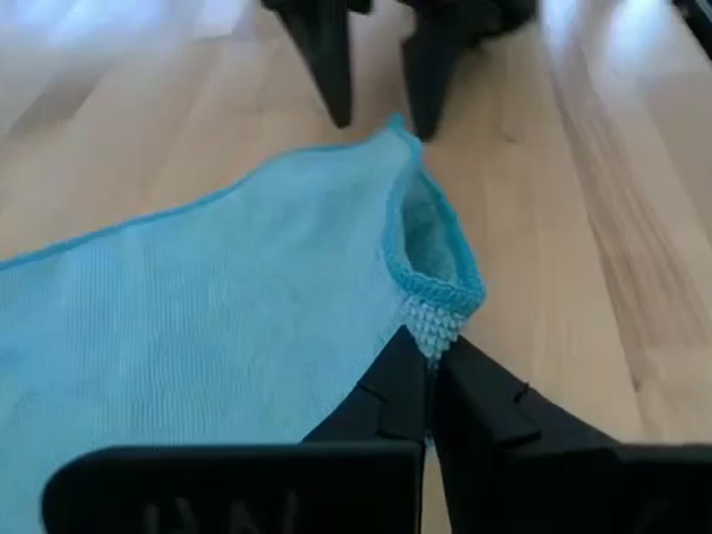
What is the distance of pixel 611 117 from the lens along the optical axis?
25.9 centimetres

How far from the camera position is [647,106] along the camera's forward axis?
261mm

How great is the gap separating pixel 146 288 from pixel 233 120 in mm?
136

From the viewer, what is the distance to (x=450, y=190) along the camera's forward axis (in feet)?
0.795

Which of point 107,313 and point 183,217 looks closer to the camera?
point 107,313

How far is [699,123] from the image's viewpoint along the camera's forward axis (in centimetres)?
24.5

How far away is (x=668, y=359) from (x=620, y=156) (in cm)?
11.7

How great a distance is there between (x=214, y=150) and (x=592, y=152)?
21.7cm

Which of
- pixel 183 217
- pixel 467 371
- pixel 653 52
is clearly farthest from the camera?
pixel 653 52

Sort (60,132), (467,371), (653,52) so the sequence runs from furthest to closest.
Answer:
(60,132) > (653,52) > (467,371)

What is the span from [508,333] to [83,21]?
494 mm

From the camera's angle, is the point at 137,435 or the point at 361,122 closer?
the point at 137,435

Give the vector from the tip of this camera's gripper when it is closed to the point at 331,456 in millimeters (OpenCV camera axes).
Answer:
(-17, -6, -73)

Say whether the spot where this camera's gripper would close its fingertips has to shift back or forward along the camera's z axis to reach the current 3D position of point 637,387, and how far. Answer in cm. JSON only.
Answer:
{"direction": "forward", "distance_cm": 5.6}

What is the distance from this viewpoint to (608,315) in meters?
0.185

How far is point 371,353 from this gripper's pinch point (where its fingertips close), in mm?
81

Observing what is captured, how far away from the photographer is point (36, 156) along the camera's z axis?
327 millimetres

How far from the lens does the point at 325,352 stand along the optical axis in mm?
193

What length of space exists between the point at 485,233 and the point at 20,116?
35.6cm

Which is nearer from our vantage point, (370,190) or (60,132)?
(370,190)

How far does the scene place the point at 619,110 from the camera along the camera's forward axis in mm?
262

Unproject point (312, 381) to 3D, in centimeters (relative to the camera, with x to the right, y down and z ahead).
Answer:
(-1.7, 4.4, 18.6)

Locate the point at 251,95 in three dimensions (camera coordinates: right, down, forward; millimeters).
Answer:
(-71, -117, 332)

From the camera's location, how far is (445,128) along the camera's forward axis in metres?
0.276

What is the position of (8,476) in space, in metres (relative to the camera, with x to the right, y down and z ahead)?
(-0.131, 0.079, 0.185)

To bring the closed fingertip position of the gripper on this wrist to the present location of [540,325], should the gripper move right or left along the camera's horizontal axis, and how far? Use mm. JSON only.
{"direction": "right", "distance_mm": 58}

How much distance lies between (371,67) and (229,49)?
4.97 inches
